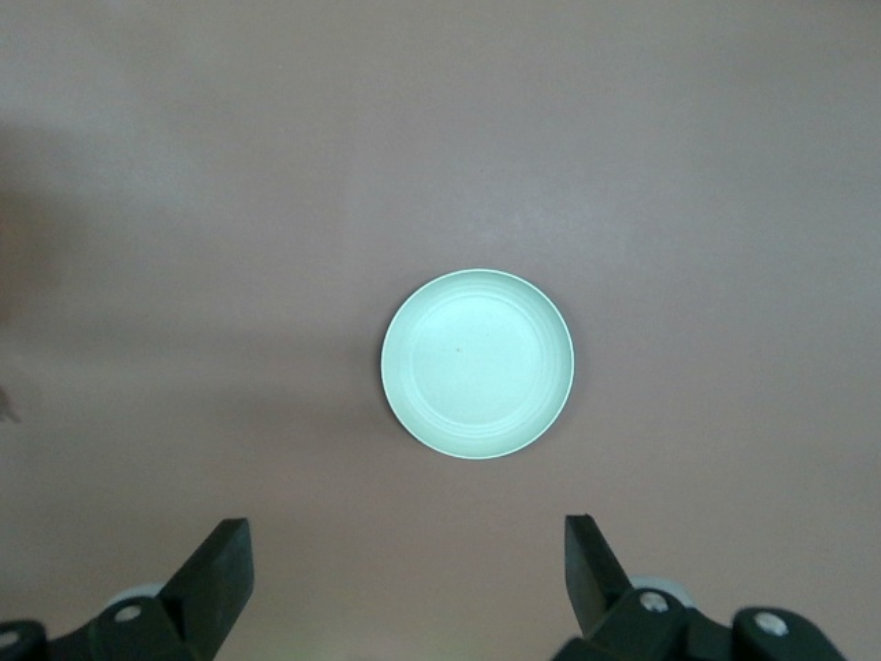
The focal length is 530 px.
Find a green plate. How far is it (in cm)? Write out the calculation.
Location: (478, 362)
Opposite edges: (380, 364), (574, 364)
Apparent size = 574 − 380 = 194 px
True size ≈ 22.6 cm
Depth = focal length × true size / apparent size = 530 × 22.6 / 194 = 61.7 cm
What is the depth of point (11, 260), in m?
0.626
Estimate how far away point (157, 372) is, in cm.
64.2
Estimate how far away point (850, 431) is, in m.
0.650
